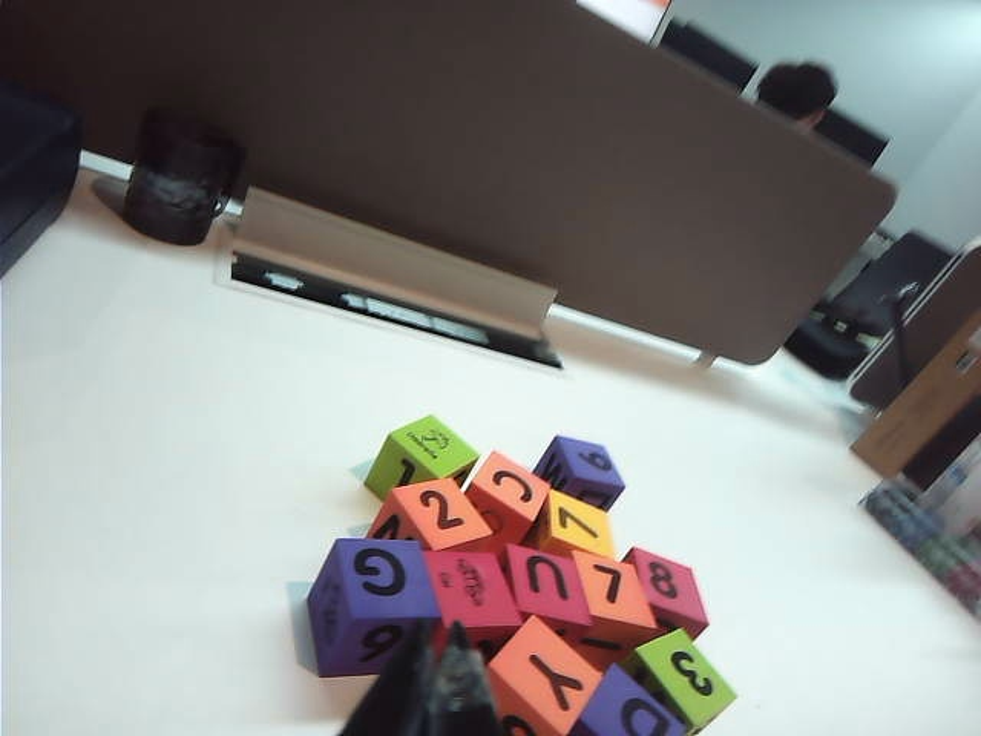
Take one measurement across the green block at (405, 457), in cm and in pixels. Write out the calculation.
Real size ~ 7.0 cm
Endpoints: (372, 464), (468, 445)
Size in the image = sqrt((468 - 372)**2 + (464 - 445)**2) = 98 px
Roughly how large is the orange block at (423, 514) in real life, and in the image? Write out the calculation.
Real size ~ 6.2 cm
Endpoints: (379, 514), (479, 514)
Size in the image = 479 - 379 = 100 px
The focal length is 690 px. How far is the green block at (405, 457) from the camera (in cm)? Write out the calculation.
Depth = focal length * real size / size in the image = 690 * 7.0 / 98 = 49.3 cm
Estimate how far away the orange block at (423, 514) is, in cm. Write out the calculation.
Depth = focal length * real size / size in the image = 690 * 6.2 / 100 = 42.8 cm
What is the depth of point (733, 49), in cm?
400.0
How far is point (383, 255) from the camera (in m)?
0.752
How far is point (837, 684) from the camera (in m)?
0.563
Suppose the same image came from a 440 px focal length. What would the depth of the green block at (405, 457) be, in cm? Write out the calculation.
Depth = focal length * real size / size in the image = 440 * 7.0 / 98 = 31.4 cm
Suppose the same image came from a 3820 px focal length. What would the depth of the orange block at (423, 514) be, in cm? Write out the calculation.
Depth = focal length * real size / size in the image = 3820 * 6.2 / 100 = 236.8 cm
